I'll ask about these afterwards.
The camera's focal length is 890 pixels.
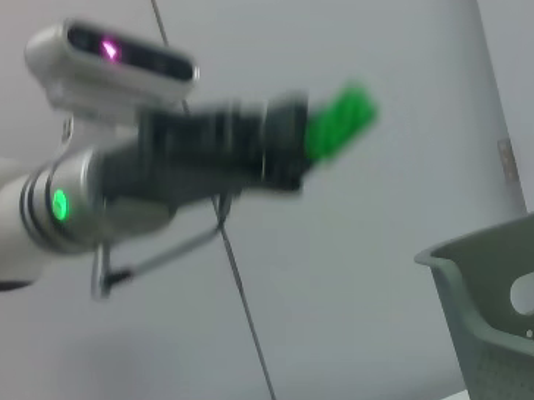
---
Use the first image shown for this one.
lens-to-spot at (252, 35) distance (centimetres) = 83
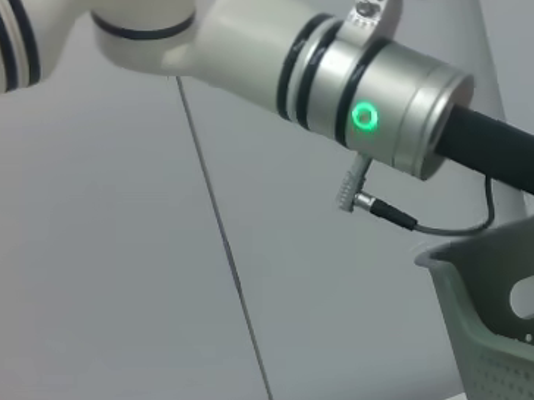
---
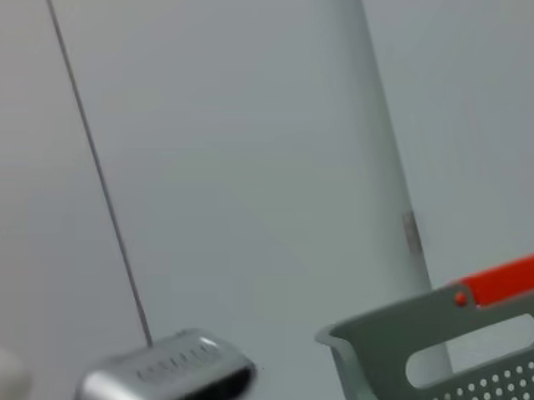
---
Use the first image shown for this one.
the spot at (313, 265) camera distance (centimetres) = 86
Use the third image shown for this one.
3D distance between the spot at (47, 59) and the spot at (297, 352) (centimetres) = 37
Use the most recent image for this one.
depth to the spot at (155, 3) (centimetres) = 86
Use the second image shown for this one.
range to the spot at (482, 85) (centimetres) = 88
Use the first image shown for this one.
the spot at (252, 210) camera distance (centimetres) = 84
